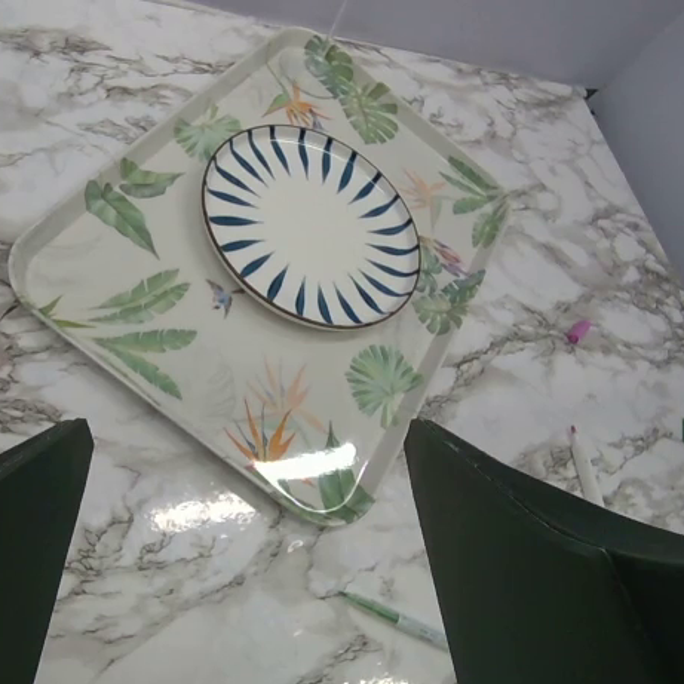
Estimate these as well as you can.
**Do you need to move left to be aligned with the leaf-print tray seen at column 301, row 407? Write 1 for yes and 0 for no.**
0

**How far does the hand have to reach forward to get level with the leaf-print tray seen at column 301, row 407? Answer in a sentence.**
The forward distance from the fingertips along the tool axis to the leaf-print tray seen at column 301, row 407 is 17.3 centimetres.

